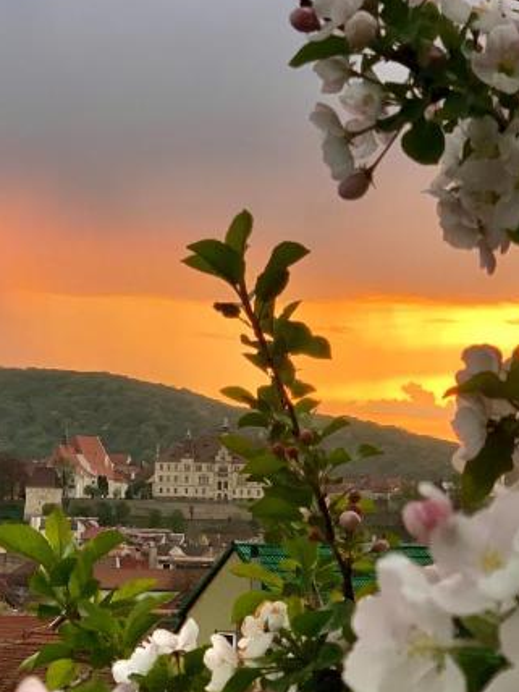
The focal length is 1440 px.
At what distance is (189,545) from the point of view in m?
36.8

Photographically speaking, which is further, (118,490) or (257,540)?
(118,490)

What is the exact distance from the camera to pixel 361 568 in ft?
4.59

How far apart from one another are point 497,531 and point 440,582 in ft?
0.10

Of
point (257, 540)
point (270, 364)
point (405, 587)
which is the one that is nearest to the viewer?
point (405, 587)

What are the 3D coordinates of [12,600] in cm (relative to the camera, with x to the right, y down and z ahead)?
(-579, 597, 3318)

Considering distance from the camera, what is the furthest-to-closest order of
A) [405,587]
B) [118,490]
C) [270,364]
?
[118,490]
[270,364]
[405,587]

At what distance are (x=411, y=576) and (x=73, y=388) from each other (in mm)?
56980

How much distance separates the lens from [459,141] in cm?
98

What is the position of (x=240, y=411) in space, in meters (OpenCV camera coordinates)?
(-0.02, 0.06, 1.39)

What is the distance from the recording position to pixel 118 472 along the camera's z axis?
49.8 meters

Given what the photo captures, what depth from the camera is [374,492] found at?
5.03 feet

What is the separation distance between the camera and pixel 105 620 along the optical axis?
136cm

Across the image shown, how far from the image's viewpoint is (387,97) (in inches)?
38.3

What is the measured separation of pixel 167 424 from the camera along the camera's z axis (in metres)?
51.1

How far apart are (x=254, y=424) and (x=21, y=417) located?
56900mm

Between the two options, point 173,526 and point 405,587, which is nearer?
point 405,587

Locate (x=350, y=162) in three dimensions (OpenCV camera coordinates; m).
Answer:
(0.06, -0.12, 0.99)

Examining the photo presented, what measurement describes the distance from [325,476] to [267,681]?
210mm

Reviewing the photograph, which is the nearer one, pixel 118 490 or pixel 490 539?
pixel 490 539

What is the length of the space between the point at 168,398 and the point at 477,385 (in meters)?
52.7

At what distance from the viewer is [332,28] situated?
977 millimetres

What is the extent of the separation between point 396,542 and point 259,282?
0.42 meters
